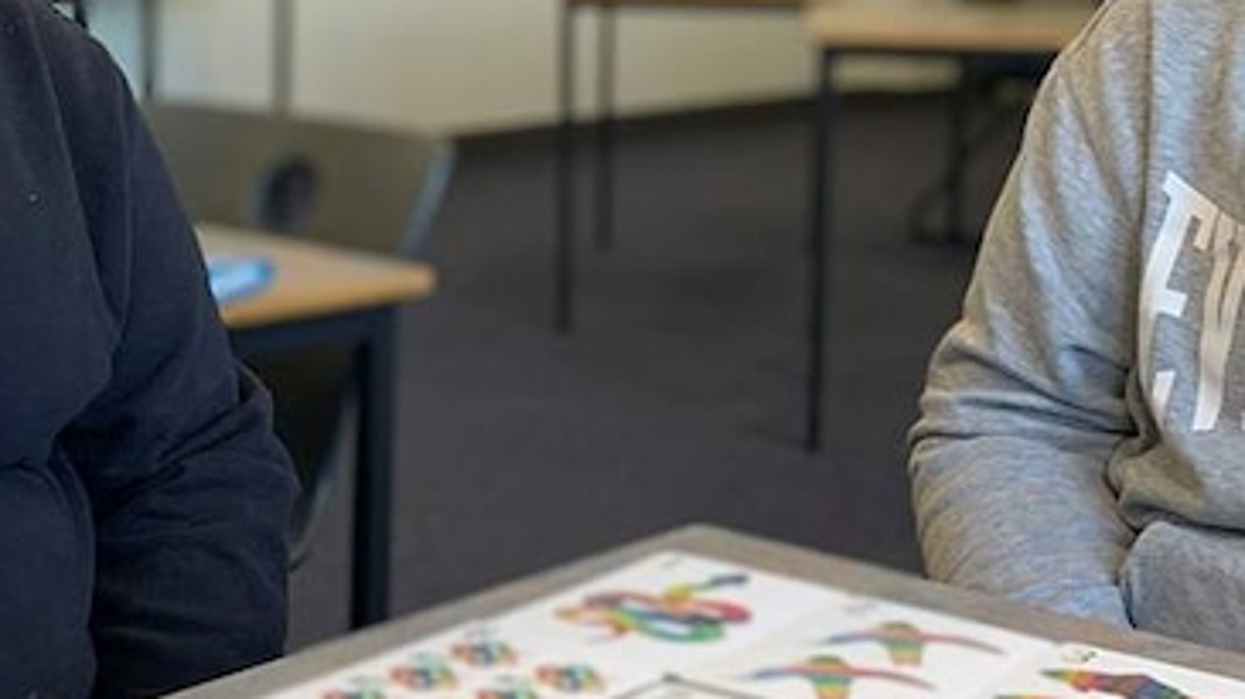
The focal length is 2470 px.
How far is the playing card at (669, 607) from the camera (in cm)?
128.3
